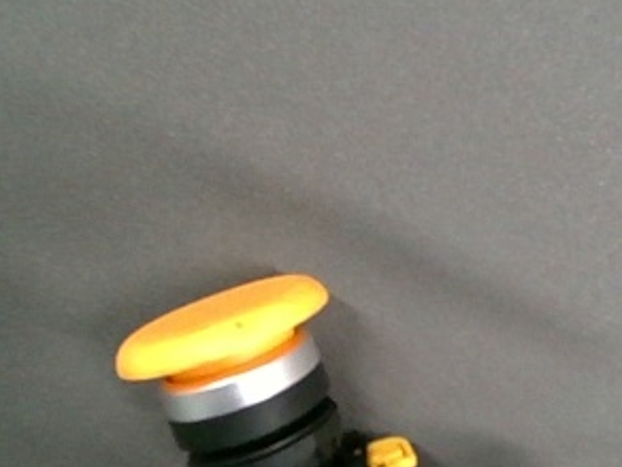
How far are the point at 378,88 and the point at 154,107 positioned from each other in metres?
0.04

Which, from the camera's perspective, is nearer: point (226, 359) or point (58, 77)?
point (226, 359)

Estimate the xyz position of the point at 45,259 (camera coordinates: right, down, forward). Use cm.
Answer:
(-5.3, 0.5, 17.6)

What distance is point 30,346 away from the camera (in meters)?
0.18

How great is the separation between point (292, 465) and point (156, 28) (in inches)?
3.51

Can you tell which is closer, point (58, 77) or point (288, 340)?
point (288, 340)

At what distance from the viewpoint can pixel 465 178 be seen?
16.7 centimetres

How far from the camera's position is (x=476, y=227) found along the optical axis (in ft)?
0.55

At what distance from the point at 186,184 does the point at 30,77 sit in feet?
0.12

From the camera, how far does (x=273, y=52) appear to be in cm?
16.8

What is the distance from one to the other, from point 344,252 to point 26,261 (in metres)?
0.06

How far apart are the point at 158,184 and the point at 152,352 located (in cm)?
4.0

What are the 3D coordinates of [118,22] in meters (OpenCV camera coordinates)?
(-0.038, -0.042, 0.171)

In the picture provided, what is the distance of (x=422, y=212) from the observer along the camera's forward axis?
0.553 feet

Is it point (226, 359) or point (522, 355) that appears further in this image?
point (522, 355)

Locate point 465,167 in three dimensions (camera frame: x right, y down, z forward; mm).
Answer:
(32, -14, 167)

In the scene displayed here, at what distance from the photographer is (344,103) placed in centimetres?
16.8

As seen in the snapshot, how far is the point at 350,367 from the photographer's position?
17.3cm

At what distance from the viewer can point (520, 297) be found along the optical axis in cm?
16.8

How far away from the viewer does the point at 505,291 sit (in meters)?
0.17

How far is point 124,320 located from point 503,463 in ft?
0.28
